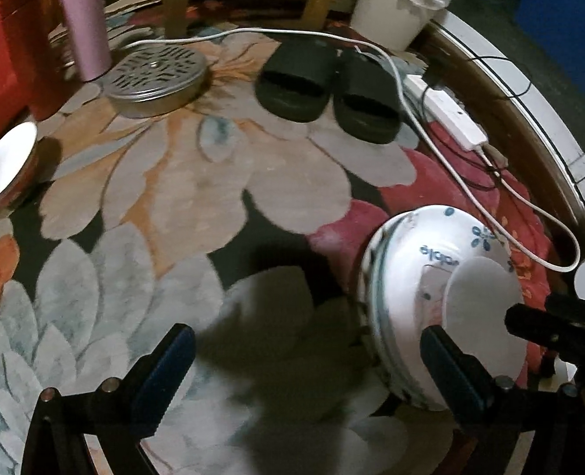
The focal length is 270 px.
Pixel (131, 327) — depth?
=> 17.9cm
Pixel (436, 270) — depth?
=> 22.6cm
Pixel (349, 126) — depth?
=> 30.9cm
Pixel (392, 42) — depth?
=> 49.0cm
Pixel (205, 359) — depth?
=> 18.3cm
Pixel (169, 339) — depth?
=> 9.3cm
camera to pixel (447, 150) distance pls
=> 36.7cm
Could you work out the distance between pixel (349, 126) and pixel (169, 339)?
=> 30.3cm
